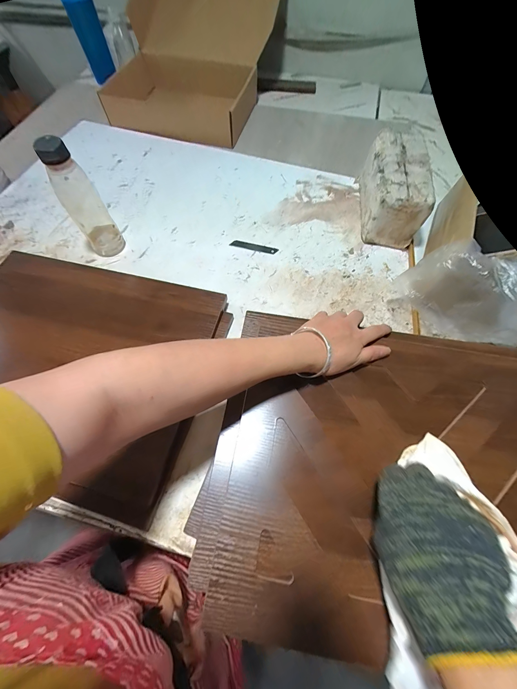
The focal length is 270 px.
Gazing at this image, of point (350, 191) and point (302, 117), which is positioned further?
point (302, 117)

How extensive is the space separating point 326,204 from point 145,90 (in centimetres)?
70.6

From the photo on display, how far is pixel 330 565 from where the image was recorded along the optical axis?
10.41 inches

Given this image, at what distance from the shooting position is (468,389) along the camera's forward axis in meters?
0.347

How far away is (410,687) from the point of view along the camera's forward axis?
0.214 m

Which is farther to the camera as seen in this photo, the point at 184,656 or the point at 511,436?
the point at 511,436

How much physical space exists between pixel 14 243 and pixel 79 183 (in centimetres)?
26.1

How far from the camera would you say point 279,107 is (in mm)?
809

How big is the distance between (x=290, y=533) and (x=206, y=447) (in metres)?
0.159

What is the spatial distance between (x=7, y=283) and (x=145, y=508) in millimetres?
477

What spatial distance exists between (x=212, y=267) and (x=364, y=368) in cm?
35.1

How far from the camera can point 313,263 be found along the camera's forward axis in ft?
1.793

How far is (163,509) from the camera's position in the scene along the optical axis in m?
0.349

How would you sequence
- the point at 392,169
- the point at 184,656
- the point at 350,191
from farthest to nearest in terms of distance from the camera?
the point at 350,191 > the point at 392,169 > the point at 184,656

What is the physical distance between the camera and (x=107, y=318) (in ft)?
1.506

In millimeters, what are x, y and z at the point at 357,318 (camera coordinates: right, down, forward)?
(143, -38, 387)

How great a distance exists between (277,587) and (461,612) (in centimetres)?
14.9

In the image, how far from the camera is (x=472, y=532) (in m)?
0.200

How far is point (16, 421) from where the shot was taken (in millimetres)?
150

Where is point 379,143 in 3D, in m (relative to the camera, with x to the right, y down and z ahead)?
(0.252, -0.419, 0.558)

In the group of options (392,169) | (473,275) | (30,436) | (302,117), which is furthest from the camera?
(302,117)

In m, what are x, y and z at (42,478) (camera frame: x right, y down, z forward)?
(-0.126, 0.079, 0.157)
